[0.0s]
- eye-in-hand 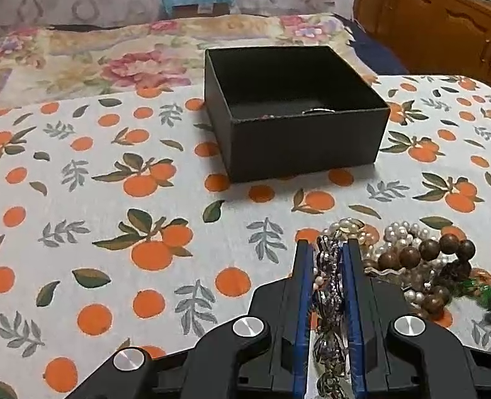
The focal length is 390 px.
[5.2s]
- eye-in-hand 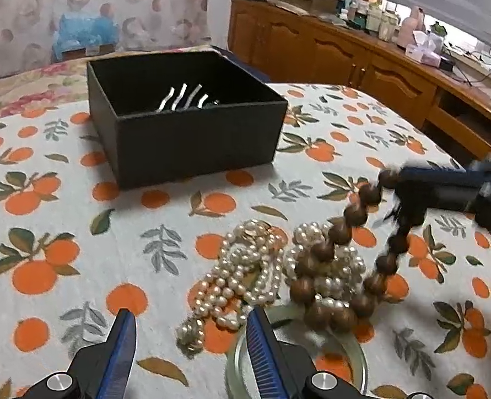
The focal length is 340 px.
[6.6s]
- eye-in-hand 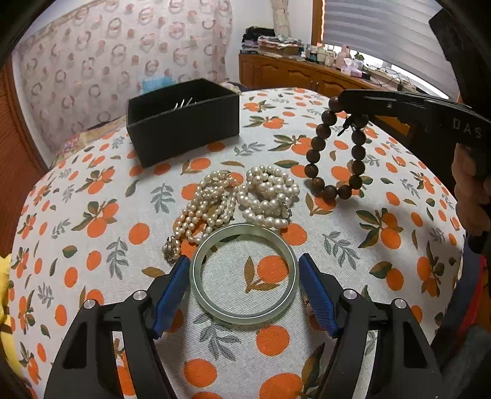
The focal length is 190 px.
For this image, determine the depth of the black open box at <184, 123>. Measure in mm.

179 mm

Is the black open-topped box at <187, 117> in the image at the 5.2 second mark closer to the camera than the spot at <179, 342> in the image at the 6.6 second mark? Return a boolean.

false

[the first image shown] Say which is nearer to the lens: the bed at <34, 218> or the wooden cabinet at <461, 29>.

the bed

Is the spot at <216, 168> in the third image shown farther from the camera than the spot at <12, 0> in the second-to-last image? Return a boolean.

false

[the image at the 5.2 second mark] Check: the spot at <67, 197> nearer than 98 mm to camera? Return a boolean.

false

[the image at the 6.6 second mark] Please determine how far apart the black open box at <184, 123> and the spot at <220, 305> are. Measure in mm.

175 mm

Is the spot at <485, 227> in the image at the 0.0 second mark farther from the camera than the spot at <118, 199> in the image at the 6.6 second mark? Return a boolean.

true

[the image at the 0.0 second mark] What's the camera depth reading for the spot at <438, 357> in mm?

61 mm

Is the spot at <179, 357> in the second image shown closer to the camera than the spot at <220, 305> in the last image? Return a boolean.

false

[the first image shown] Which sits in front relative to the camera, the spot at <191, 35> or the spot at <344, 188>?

the spot at <344, 188>

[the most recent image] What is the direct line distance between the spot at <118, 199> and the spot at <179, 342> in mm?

148 mm

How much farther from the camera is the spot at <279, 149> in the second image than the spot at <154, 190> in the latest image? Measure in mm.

130 mm

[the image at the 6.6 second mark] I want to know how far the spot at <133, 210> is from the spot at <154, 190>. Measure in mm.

30 mm

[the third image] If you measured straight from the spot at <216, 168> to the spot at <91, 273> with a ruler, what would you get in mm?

159 mm

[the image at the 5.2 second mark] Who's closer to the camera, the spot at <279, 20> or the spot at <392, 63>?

the spot at <392, 63>

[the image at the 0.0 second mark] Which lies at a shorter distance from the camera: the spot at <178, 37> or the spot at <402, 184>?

the spot at <402, 184>

